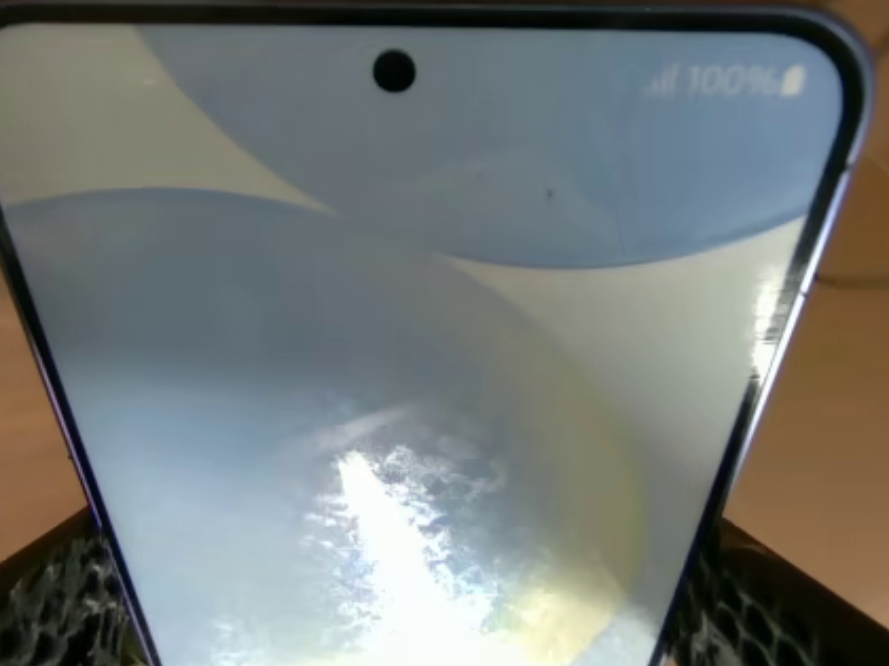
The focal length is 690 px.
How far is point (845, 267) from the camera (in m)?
0.809
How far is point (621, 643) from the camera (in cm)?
9.2
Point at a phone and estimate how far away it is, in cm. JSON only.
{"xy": [409, 225], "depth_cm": 6.3}
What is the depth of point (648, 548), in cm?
8.2
